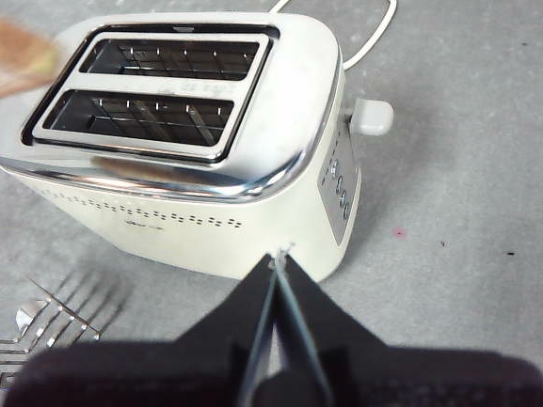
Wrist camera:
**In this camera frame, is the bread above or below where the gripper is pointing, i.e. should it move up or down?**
up

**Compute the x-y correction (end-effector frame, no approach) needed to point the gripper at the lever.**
right by 64 millimeters and up by 4 millimeters

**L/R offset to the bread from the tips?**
left by 130 millimeters

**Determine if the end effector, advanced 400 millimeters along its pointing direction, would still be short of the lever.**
no

